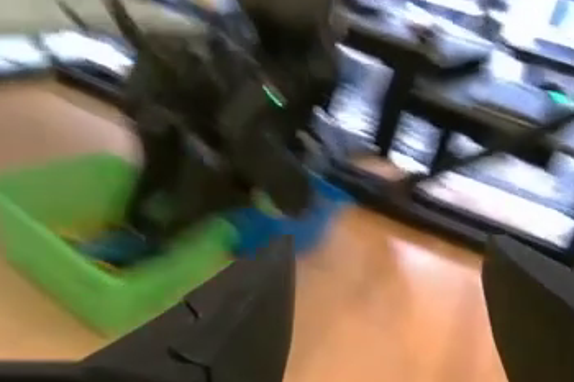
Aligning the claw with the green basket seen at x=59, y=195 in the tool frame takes 23 centimetres left and 11 centimetres down.
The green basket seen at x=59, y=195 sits 39 centimetres from the gripper's fingertips.
